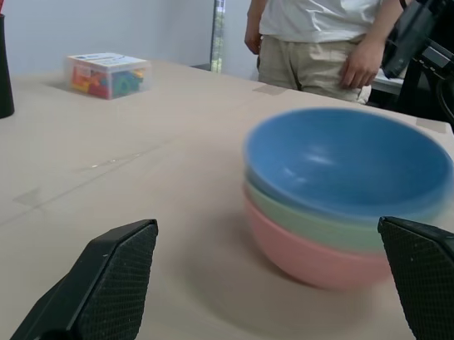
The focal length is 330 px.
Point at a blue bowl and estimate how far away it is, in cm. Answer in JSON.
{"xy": [315, 170], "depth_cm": 28.3}
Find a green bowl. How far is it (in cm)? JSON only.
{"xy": [335, 234], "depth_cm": 18.3}
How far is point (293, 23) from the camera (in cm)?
94.3
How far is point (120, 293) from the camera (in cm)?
7.2
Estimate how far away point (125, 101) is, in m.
0.588
